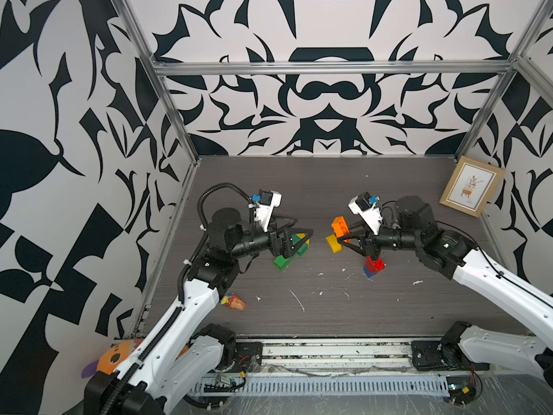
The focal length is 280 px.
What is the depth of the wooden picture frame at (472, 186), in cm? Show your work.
True size: about 18.7 cm
Edge pixels: (462, 210), (481, 162)
Apparent size = sqrt((481 - 462)^2 + (210 - 162)^2) = 52 px
Distance = focal length * true size / apparent size = 280 * 18.7 / 52 = 100.7 cm
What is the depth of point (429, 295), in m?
0.864
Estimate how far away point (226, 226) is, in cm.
55.4
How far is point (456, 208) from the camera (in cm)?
105.4
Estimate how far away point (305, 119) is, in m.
1.118
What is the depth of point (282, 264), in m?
0.894
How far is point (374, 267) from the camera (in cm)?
82.3
